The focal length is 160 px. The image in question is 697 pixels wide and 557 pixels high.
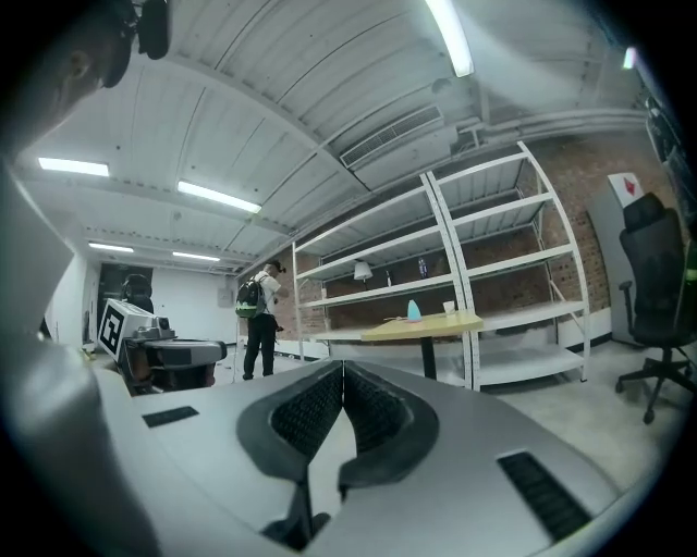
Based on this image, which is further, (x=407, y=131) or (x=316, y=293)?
(x=316, y=293)

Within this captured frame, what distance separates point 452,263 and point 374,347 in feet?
5.050

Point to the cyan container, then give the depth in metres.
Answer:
[413, 311], 0.974 metres

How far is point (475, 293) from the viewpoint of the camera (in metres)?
1.507

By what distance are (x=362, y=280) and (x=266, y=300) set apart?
4.371 ft

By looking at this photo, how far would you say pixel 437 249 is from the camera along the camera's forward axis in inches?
69.38

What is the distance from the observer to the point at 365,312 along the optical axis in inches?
91.04

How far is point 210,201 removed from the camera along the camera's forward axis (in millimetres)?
2234

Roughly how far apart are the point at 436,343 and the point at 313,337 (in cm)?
147.6

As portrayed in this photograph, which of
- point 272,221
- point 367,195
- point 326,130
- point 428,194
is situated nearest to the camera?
point 428,194

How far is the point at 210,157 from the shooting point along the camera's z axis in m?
1.451

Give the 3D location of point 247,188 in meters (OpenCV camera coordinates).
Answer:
(-1.531, -1.412, 2.177)

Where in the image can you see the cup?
(449, 309)

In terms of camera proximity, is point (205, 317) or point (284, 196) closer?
point (284, 196)

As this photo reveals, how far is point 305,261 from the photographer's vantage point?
10.481ft

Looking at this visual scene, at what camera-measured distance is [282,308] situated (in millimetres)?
3532

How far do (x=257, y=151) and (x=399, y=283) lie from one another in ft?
8.121

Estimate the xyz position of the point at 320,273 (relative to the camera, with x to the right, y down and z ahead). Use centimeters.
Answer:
(-33.5, -6.8, 220.3)

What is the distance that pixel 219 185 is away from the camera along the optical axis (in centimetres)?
193.8
